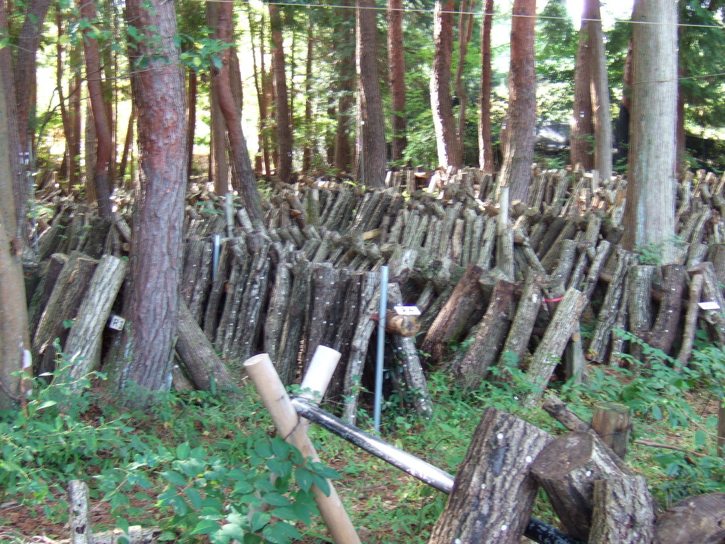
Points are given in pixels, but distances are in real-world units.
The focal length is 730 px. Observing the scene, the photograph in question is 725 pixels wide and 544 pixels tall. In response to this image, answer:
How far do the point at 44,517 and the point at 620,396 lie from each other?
316 centimetres

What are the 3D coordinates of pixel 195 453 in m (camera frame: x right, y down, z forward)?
(-0.78, 0.85, 3.39)

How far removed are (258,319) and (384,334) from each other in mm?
1648

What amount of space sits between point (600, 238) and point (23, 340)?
727 centimetres

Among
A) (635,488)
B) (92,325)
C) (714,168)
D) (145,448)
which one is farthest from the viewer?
(714,168)

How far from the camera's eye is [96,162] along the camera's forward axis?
1405 centimetres

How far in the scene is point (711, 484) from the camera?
10.1 ft

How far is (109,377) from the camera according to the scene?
5.36m

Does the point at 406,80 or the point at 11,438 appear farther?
the point at 406,80

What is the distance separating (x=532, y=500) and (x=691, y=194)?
12006mm

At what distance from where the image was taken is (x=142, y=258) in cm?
550

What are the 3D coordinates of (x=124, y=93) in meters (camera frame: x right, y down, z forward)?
(-7.43, -5.54, 22.98)

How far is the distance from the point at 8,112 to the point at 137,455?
5.82 m

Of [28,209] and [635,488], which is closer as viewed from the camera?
[635,488]

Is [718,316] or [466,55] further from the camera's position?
[466,55]

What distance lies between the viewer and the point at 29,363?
4.87 meters

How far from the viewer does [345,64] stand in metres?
20.1

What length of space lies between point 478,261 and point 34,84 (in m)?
8.25

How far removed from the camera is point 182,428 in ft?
17.0

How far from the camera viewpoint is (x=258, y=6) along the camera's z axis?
1143 inches

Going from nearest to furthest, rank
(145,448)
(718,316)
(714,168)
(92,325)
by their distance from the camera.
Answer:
(145,448)
(92,325)
(718,316)
(714,168)

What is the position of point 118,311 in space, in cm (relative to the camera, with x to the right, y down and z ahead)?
(-191, 31, 569)

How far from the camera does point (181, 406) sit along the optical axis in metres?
5.59
